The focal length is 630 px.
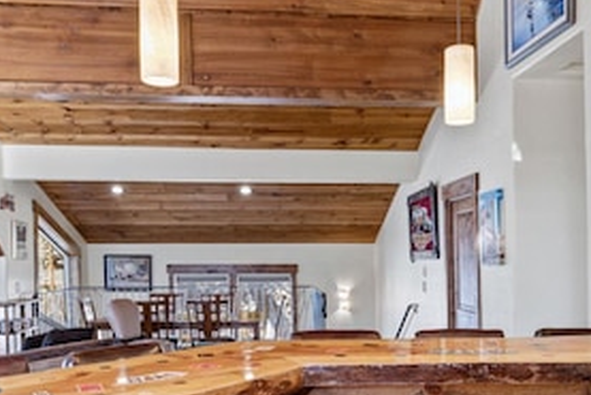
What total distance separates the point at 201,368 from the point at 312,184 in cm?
575

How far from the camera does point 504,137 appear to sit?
4.41m

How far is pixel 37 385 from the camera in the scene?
1.75 m

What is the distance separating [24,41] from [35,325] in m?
3.93

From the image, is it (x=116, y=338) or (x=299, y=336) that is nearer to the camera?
(x=299, y=336)

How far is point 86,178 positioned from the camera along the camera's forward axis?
7.07 metres

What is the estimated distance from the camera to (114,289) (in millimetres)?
9431

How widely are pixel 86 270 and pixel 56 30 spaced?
5.77 m

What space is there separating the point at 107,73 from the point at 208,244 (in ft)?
17.5

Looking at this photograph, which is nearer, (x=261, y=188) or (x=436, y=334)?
(x=436, y=334)

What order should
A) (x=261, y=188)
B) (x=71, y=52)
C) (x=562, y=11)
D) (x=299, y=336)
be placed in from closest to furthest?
(x=299, y=336) → (x=562, y=11) → (x=71, y=52) → (x=261, y=188)

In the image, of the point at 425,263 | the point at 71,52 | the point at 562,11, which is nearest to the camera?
the point at 562,11

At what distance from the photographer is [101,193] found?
808cm

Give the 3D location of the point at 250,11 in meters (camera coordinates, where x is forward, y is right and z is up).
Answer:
(4.44, -0.30, 1.24)

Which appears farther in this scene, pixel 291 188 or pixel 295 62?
pixel 291 188

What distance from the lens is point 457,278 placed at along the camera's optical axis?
5.59m

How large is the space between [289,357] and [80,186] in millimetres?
6354

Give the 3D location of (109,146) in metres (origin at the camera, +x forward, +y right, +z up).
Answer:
(7.15, -2.04, 0.54)

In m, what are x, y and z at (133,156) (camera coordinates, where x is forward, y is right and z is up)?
(7.19, -1.80, 0.43)

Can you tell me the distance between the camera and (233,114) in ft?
21.4

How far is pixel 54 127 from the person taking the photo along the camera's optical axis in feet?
22.3

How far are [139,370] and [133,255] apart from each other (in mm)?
7764

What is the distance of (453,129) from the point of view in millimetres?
5799
